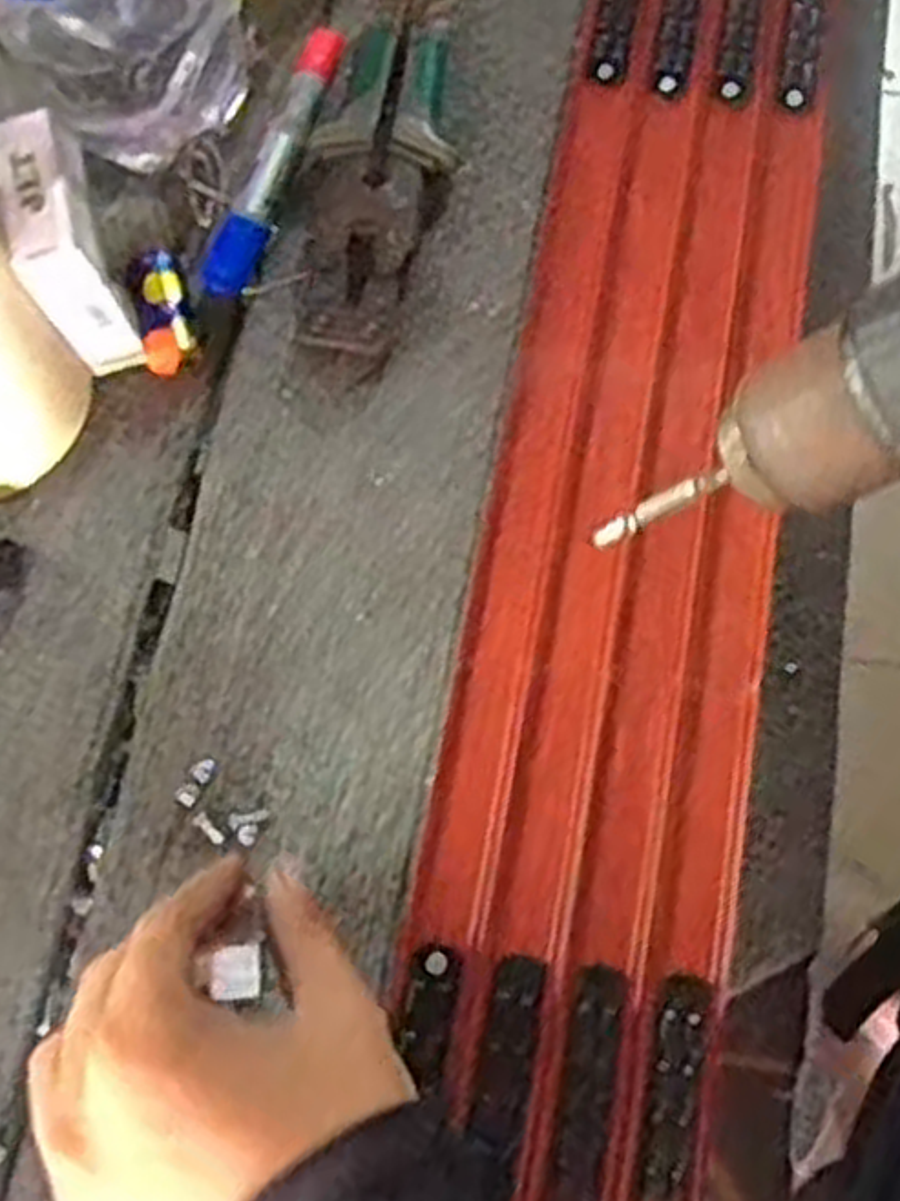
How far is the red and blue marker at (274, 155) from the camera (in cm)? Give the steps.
Edges: (325, 28), (215, 302)
Real size parallel to the image plane ≈ 12.6 cm
Size in the image = √((325 - 215)² + (302 - 28)²) = 295 px
Focal length ≈ 1340 px
Depth = focal length · real size / size in the image = 1340 · 12.6 / 295 = 57.2 cm
